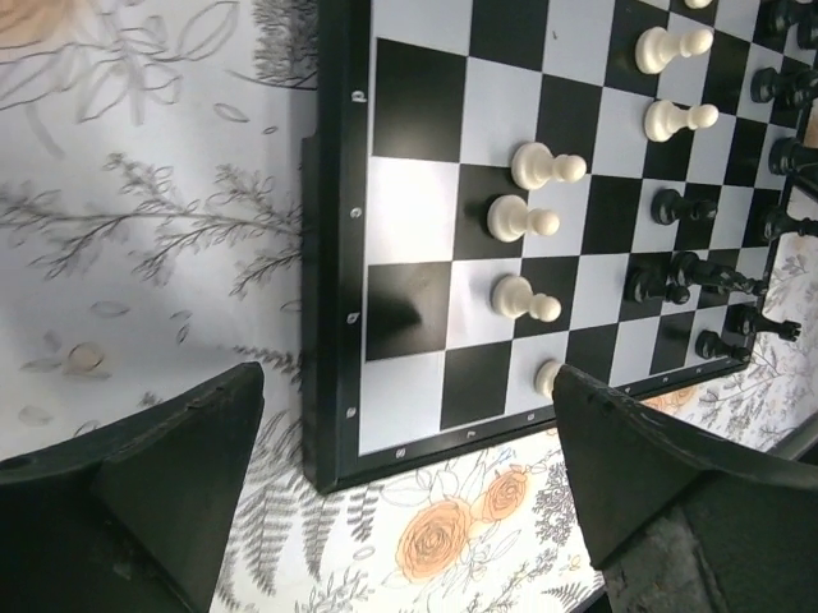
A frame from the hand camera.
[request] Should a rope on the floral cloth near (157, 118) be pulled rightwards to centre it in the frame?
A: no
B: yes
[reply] B
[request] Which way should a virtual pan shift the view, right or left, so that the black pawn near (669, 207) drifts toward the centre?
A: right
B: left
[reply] A
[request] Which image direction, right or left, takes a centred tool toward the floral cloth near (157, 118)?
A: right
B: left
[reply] B
